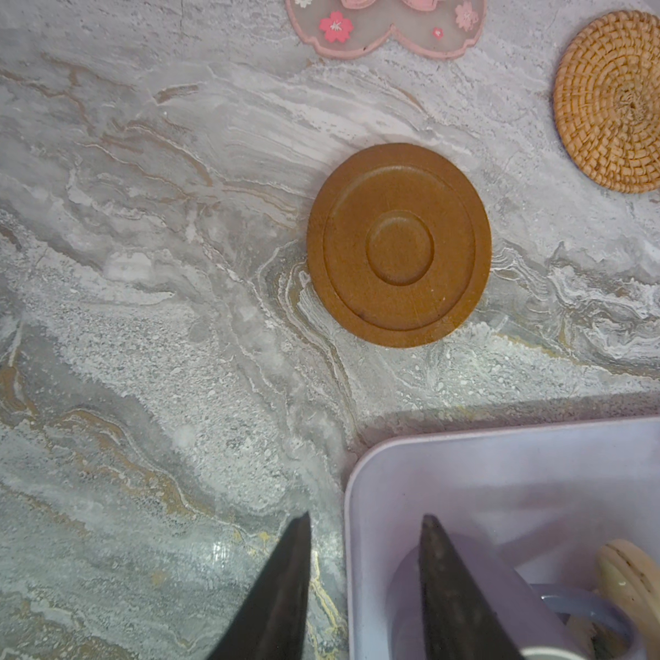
Scanning the photo from its left edge to its right, does the centre come before or after the woven rattan disc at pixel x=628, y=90?

before

If I widen the canvas only on the side opposite where the woven rattan disc lies relative to the gripper, do I extend the left or right edge?

left

